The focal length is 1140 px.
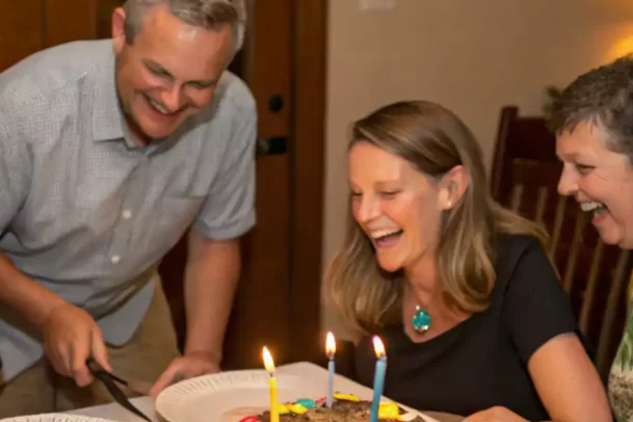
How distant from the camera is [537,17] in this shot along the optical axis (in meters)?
4.45

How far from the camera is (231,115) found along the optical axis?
94.8 inches

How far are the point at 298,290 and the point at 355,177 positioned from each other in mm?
2075

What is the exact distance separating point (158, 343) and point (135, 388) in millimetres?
319

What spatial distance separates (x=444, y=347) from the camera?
1937mm

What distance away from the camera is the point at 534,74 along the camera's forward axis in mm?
4487

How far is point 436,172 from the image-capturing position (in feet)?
6.25

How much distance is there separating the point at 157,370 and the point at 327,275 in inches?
26.2

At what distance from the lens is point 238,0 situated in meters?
2.07

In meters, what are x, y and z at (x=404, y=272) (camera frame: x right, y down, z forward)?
(0.16, 0.11, 2.03)

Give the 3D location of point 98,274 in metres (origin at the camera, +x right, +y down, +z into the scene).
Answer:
(-0.45, 0.13, 2.33)

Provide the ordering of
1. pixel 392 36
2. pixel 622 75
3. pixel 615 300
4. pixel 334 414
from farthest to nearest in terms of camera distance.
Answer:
pixel 392 36
pixel 615 300
pixel 622 75
pixel 334 414

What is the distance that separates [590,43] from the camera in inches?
182

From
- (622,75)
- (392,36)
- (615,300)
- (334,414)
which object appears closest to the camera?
(334,414)

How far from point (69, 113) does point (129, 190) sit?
0.21 m

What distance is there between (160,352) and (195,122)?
1.89 feet

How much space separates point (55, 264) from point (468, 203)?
0.89 m

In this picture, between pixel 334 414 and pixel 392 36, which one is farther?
pixel 392 36

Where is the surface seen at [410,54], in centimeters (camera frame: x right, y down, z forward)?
(34, -56, 411)

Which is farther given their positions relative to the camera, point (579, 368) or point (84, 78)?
point (84, 78)

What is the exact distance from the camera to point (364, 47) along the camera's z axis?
399cm

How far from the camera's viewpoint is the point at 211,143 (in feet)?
7.81
